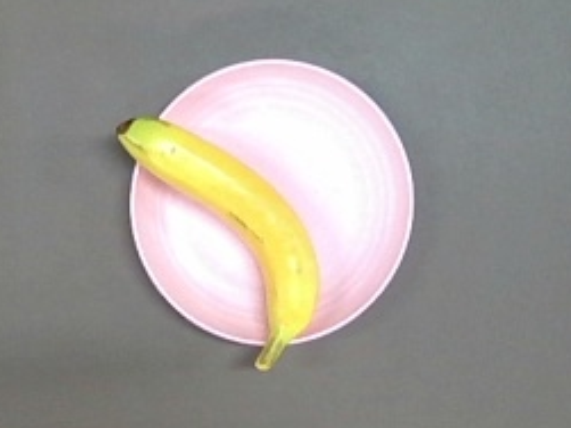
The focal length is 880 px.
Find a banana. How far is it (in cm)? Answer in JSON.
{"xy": [169, 151], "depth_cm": 57.6}
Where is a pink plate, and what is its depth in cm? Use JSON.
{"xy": [285, 117], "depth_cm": 62.1}
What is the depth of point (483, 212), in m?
0.64
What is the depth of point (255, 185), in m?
0.59
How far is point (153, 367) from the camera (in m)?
0.66
